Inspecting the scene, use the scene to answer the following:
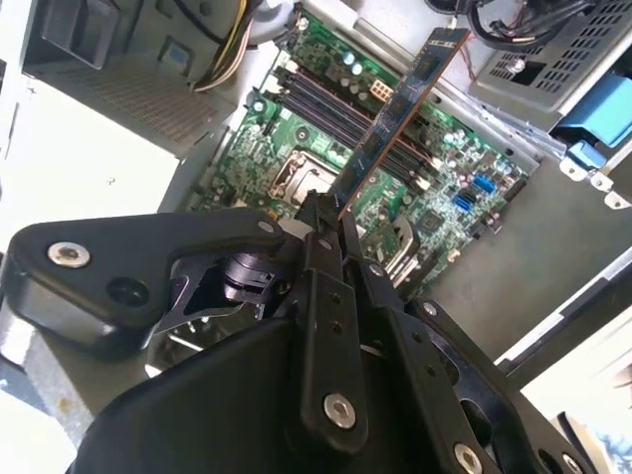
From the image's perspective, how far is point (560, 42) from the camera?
0.236 meters

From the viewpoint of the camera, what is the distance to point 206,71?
0.311 m

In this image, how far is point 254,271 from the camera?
11.0cm

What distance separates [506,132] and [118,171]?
315mm

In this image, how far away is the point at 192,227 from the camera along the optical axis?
0.308 feet

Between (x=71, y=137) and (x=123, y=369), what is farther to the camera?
(x=71, y=137)

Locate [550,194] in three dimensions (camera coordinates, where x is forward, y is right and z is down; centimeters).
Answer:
(32.7, 19.7, -3.6)

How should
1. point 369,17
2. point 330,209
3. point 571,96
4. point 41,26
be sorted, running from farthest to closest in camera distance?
point 369,17, point 571,96, point 41,26, point 330,209

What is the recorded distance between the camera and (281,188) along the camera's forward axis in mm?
363

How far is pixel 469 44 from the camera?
32.0 cm

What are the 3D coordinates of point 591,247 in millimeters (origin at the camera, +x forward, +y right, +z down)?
(267, 188, 8)

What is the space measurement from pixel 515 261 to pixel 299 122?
0.217 metres

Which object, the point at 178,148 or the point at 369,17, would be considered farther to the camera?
the point at 369,17

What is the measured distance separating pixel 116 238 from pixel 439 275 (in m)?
0.376

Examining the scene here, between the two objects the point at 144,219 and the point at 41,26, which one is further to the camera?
the point at 41,26

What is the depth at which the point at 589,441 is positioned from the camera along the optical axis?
968 millimetres

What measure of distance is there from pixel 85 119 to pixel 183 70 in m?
0.151

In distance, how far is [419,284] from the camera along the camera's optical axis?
413 millimetres

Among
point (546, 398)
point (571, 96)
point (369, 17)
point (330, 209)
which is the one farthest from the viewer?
point (546, 398)

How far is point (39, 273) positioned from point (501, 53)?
1.135 feet

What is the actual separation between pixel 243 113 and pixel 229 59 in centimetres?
4.7

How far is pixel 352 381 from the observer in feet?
0.230

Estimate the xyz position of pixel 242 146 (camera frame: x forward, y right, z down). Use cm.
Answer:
(35.0, -6.6, -8.1)
